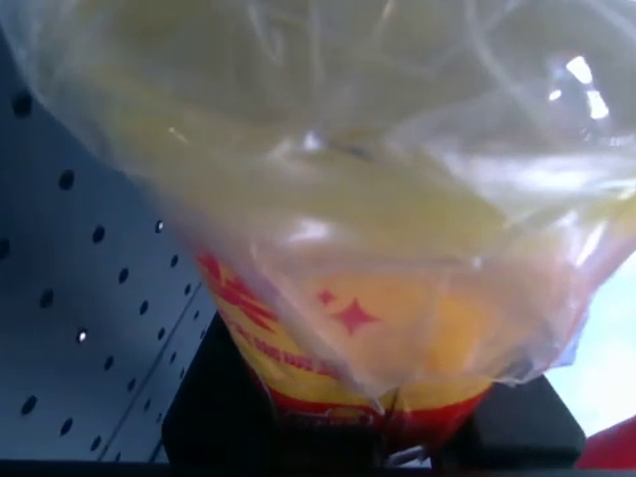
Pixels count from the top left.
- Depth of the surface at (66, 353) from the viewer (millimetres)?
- 144 millimetres
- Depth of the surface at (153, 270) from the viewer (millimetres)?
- 184 millimetres
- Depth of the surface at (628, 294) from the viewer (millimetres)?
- 309 millimetres
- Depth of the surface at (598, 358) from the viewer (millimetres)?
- 277 millimetres
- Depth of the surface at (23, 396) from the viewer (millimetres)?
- 129 millimetres
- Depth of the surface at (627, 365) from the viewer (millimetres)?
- 275 millimetres
